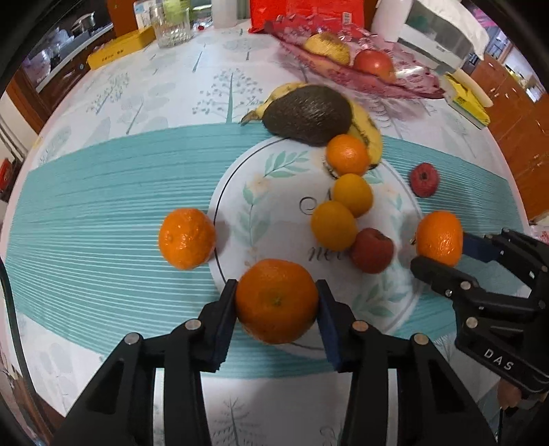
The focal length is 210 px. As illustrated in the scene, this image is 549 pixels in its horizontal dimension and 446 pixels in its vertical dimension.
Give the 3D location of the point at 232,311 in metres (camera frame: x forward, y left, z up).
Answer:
(0.094, 0.020, -0.038)

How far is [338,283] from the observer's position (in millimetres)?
152

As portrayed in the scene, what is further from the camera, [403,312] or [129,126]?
[129,126]

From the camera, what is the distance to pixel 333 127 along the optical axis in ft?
0.522

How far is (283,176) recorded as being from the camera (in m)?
0.178

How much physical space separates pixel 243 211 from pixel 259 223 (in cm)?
1.6

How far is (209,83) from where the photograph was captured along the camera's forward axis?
220mm

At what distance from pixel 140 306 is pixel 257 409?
12.0 centimetres

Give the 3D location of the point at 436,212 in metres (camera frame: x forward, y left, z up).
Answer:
(0.121, -0.120, 0.015)

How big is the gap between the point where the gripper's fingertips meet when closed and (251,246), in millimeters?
39

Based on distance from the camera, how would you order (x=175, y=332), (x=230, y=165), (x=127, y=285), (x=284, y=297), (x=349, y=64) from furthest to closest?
(x=349, y=64), (x=230, y=165), (x=127, y=285), (x=284, y=297), (x=175, y=332)

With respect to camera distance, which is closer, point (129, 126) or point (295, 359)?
point (295, 359)

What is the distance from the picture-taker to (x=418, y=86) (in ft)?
0.674

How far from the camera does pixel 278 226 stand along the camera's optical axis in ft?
0.534

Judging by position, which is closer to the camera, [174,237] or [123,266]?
[174,237]

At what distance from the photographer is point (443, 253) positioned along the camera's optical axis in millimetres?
108

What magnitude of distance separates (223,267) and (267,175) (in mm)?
85

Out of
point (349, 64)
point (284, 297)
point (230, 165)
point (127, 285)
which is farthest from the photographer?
point (349, 64)

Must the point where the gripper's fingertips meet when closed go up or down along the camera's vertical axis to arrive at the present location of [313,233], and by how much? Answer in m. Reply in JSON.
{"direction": "up", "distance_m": 0.034}

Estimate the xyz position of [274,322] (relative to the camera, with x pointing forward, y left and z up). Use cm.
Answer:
(9.1, -0.1, -4.1)

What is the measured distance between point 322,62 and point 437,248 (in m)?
0.202

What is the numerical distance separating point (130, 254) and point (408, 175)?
28.4 centimetres

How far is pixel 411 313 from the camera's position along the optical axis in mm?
147

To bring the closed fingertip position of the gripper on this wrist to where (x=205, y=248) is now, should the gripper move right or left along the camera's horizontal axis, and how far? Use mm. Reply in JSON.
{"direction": "left", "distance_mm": 42}

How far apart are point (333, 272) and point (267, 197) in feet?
0.259

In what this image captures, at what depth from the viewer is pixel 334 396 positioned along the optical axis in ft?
0.402

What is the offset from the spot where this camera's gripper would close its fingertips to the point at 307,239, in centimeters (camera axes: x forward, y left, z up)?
(3.1, -2.7, 2.9)
